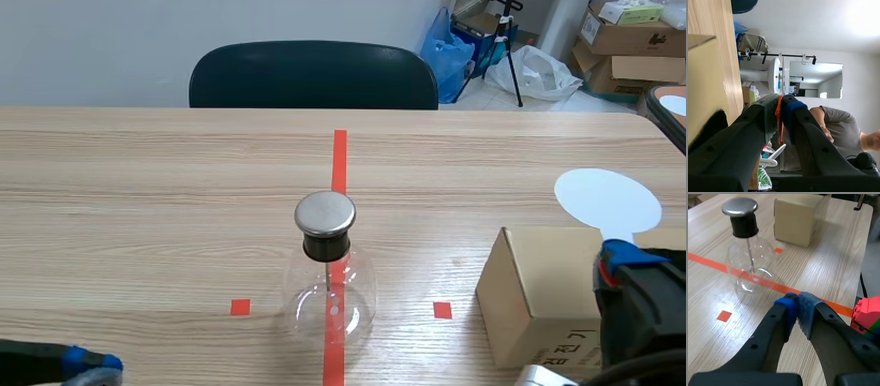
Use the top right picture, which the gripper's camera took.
Estimate the distance that separates the person at x=853, y=131 and the box at x=689, y=80. Report lengths in metres. Leave out the unit. -> 1.07
Need depth of the box at x=689, y=80 from the camera. Report lengths in metres. Leave out the unit. -> 0.14
Please report the distance between the lens and the person at x=853, y=131. Report lengths in metres. Leave out the unit. -> 1.02
Judging from the image, how far is point x=774, y=52 from point x=802, y=149 (metres)? Leave out the unit. -> 2.64
From where the camera is, is point x=799, y=62 the more distant one compared to point x=802, y=149? Yes or no? -> yes
Could you work out the distance between point x=835, y=120 and point x=872, y=63 (metres)? Leave out the unit. -> 1.99
Looking at this photo, what's the depth of point x=835, y=120 (metres)? Leave out the unit. -> 1.03
Between point x=799, y=62 and point x=792, y=74, how far is it (metres)? Leave out the unit. -> 0.38
